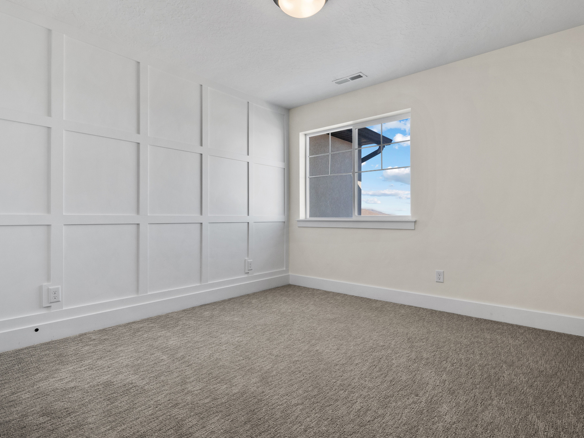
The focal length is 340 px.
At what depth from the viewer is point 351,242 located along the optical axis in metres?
3.95

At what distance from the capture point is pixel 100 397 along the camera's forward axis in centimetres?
165

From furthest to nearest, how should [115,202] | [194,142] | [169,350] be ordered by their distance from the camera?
[194,142] → [115,202] → [169,350]

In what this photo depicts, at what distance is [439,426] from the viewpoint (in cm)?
150

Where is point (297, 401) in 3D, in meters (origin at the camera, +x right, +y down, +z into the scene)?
(0.02, 0.88, 1.66)

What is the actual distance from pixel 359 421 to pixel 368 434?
0.09 metres

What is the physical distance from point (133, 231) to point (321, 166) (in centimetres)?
241

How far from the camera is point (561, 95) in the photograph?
2720 millimetres

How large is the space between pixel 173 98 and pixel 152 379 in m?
2.46

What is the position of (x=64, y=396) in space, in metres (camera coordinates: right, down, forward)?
(-1.13, 0.88, 1.64)

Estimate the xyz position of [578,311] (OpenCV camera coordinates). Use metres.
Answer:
(2.15, 0.69, 2.68)

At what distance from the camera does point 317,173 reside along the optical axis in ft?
14.4

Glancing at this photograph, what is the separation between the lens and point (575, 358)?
2228 mm

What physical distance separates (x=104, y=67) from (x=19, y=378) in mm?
2297

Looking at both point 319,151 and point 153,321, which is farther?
point 319,151

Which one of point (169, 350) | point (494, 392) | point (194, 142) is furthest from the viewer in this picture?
point (194, 142)

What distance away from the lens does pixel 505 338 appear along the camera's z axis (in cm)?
259

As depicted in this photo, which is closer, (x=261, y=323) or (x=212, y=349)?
(x=212, y=349)

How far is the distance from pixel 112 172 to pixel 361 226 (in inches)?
102

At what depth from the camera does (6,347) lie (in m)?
2.17

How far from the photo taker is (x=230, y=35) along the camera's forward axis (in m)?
2.66

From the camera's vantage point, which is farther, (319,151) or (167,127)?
(319,151)

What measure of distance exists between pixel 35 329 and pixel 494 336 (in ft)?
10.9
